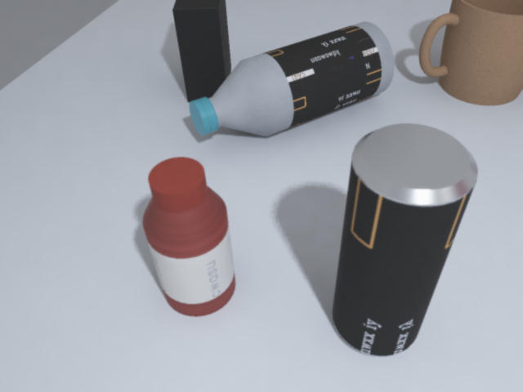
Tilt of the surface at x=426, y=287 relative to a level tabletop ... 90 degrees
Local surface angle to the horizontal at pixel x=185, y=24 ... 90 degrees
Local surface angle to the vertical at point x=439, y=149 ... 90 degrees
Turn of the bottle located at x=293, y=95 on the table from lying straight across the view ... 30 degrees
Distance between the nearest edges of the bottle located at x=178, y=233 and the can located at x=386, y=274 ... 7 centimetres
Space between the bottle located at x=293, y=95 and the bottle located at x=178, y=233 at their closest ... 11 centimetres
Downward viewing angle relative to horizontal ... 44 degrees
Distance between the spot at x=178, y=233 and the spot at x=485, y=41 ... 33 centimetres
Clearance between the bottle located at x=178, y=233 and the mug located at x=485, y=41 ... 27 centimetres
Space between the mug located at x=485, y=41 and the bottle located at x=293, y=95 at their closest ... 3 centimetres
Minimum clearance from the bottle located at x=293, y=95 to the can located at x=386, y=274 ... 15 centimetres
